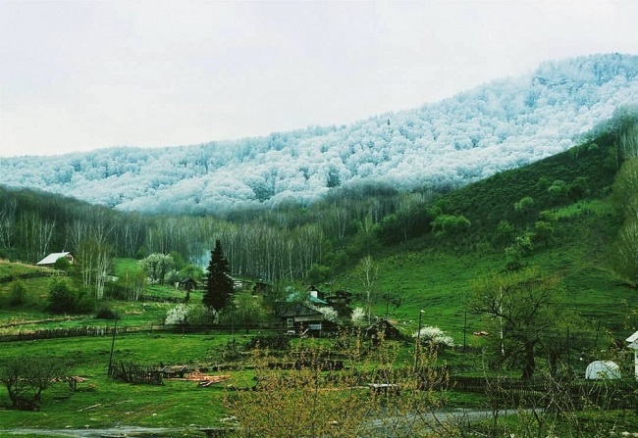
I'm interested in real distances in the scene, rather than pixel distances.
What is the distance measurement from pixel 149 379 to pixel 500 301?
90.6ft

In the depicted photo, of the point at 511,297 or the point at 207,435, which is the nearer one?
the point at 207,435

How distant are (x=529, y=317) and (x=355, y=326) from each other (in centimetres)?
2108

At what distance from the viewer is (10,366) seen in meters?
32.5

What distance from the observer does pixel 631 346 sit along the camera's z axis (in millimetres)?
37531

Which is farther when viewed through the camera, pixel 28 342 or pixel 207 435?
pixel 28 342

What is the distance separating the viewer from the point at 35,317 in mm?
79875

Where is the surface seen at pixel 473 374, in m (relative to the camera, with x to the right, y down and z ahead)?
(12.24, 12.35, 46.44)

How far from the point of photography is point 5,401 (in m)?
34.8

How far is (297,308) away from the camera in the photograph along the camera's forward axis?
76000 mm

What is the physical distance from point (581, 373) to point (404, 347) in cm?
1937

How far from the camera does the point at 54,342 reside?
6212 cm

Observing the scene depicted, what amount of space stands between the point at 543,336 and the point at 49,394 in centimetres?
3419

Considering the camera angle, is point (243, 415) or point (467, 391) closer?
point (243, 415)

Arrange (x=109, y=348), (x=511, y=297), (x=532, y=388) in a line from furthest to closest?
(x=109, y=348)
(x=511, y=297)
(x=532, y=388)

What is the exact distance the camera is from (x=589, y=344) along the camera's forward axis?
51969 mm

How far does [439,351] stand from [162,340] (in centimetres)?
2973

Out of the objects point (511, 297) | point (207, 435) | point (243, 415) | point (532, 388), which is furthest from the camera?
point (511, 297)

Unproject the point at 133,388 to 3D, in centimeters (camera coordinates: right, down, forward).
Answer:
(-1282, 1177, 4066)

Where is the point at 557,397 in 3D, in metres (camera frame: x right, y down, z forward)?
(3.61, 2.71, 8.91)

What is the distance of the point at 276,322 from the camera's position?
77.7 m

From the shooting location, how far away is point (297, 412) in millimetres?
14023

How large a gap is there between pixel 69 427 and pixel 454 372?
30.6 metres
